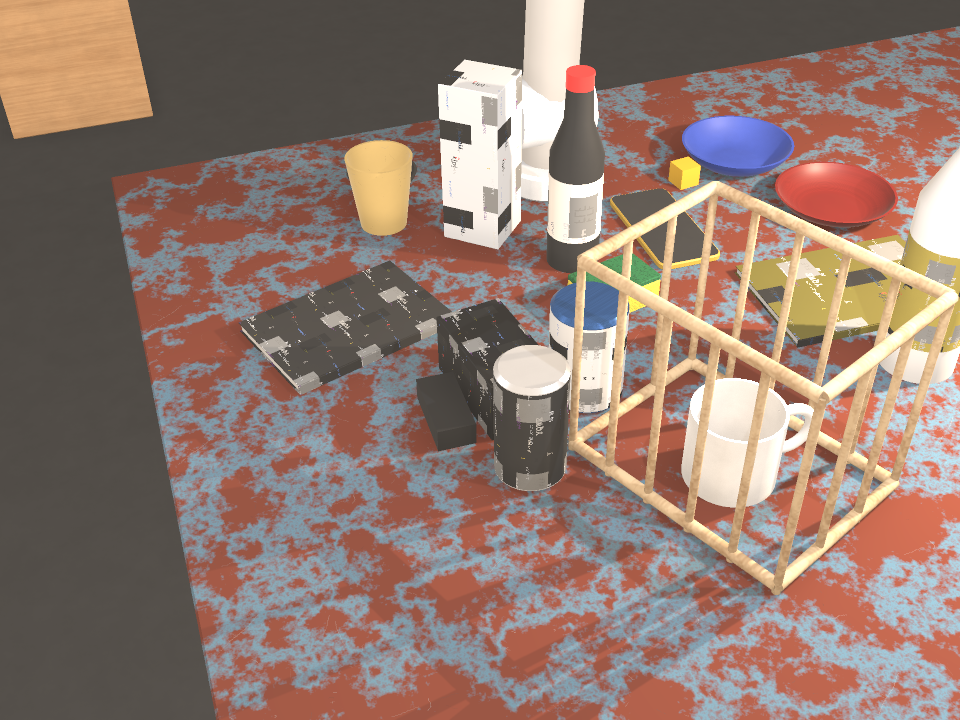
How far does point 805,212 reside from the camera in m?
1.344

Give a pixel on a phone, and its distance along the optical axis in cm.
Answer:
[655, 239], 129.5 cm

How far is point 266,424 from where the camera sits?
3.511ft

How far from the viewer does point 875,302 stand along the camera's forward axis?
1191 mm

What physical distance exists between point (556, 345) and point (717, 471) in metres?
0.191

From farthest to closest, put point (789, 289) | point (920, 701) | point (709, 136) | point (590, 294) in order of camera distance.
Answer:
point (709, 136) > point (590, 294) > point (789, 289) > point (920, 701)

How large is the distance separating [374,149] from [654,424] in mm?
572

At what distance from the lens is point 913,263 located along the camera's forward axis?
1.039 meters

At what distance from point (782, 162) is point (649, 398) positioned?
1.532 ft

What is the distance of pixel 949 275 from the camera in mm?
1019

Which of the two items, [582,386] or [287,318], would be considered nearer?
[582,386]

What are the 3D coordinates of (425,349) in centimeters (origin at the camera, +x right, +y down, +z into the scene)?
(-5.7, -1.1, 115.6)

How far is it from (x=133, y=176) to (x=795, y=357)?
0.868 m

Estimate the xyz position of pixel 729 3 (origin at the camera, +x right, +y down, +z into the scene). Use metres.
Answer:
(0.830, -1.186, 3.684)

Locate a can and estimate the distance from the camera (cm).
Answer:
(531, 417), 93.4 cm

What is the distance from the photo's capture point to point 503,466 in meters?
0.986

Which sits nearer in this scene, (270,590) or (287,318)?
(270,590)

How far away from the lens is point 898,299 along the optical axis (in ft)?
3.521

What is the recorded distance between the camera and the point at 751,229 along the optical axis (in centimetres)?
97.8
